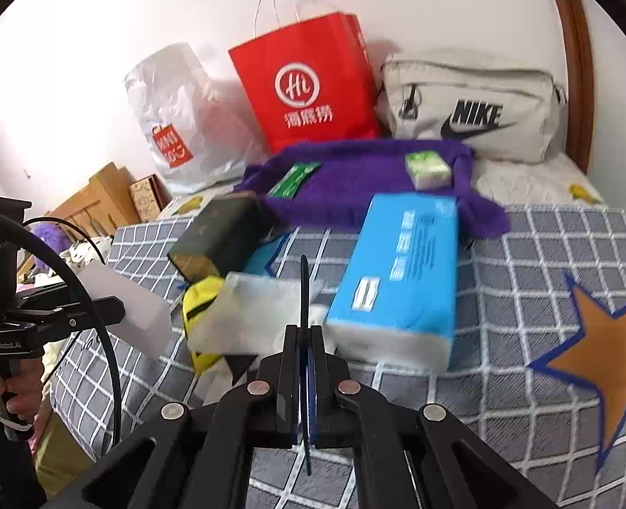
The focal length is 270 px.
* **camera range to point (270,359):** 9.3 cm.
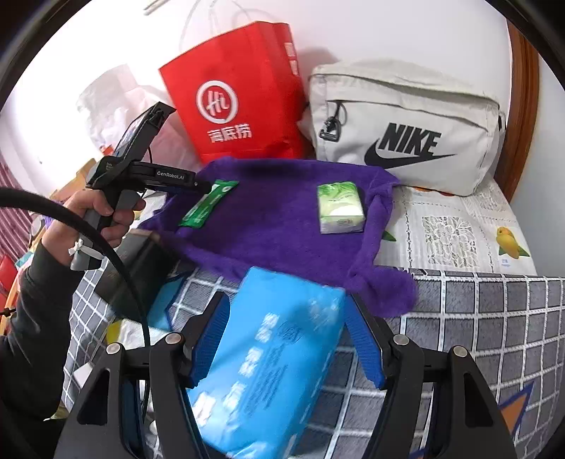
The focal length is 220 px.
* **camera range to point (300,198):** 32.4 cm.
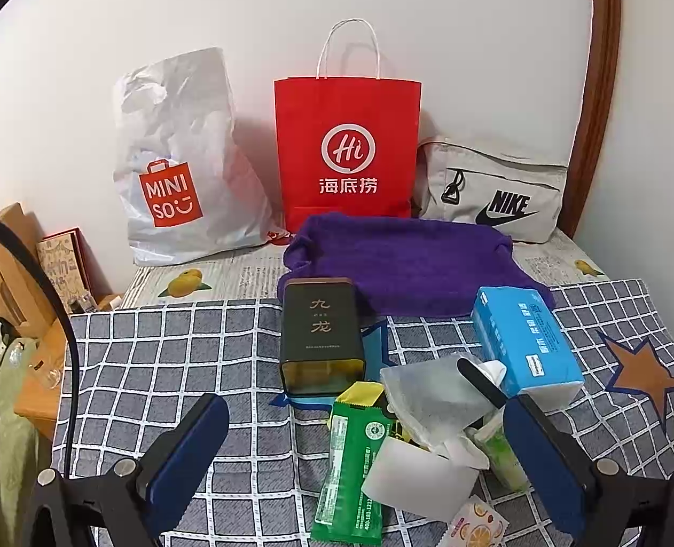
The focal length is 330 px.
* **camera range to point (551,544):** 16.5 cm.
